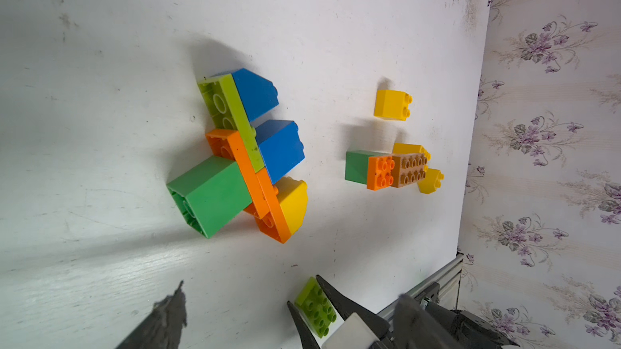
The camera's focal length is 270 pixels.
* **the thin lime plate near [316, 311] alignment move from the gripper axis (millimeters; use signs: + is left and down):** -29, 175
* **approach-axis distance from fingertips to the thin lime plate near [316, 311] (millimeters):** 122
